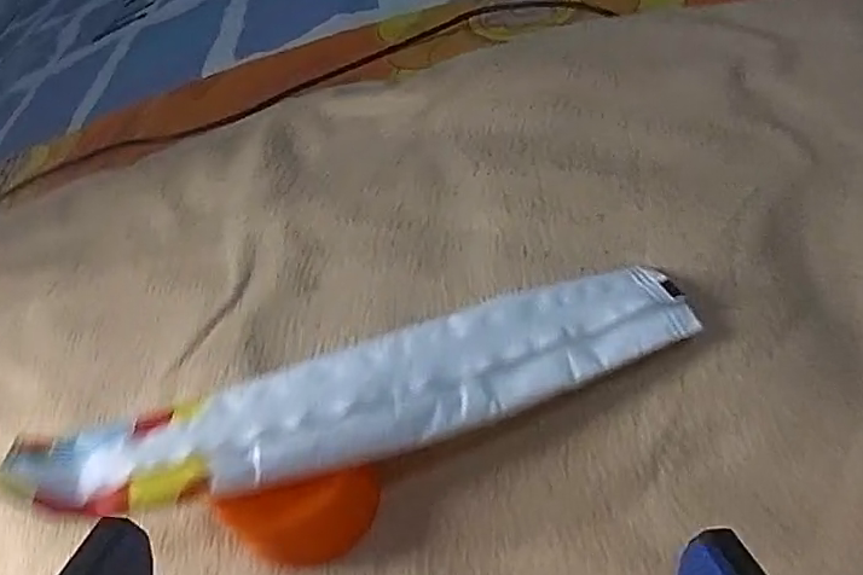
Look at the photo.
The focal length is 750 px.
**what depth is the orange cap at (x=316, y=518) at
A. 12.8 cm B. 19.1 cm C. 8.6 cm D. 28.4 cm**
B

